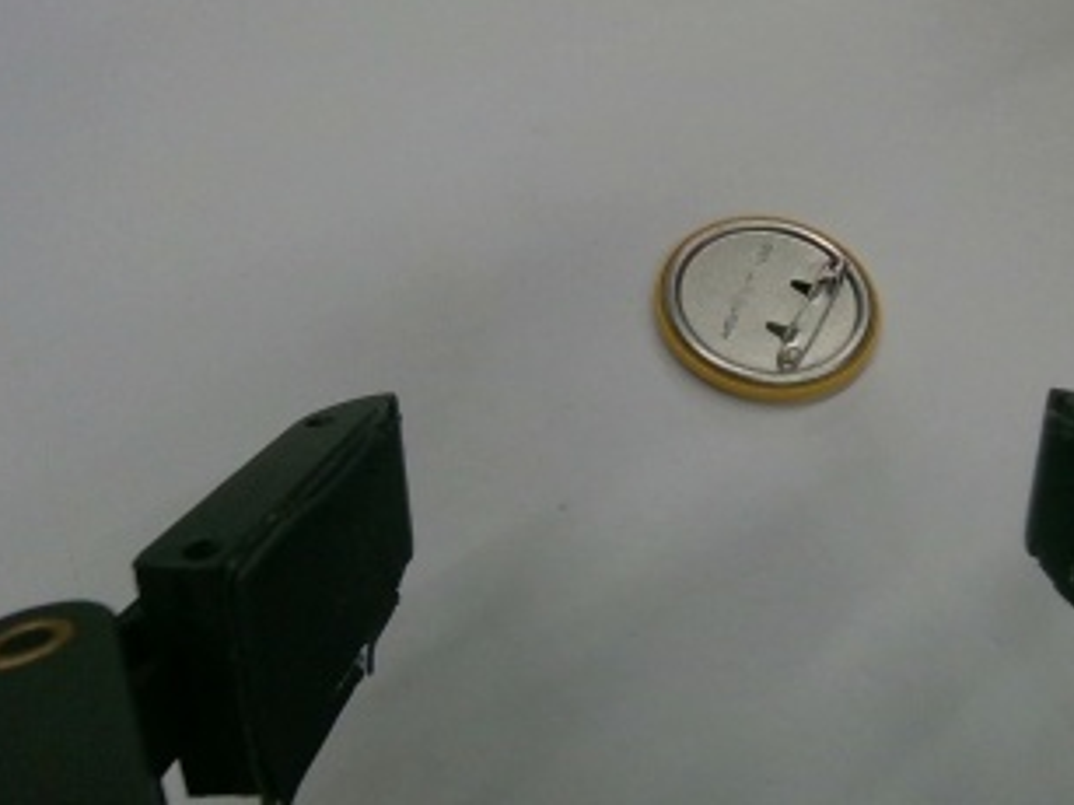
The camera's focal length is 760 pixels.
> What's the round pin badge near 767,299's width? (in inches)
1.7in.
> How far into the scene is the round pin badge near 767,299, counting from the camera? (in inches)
6.1in.
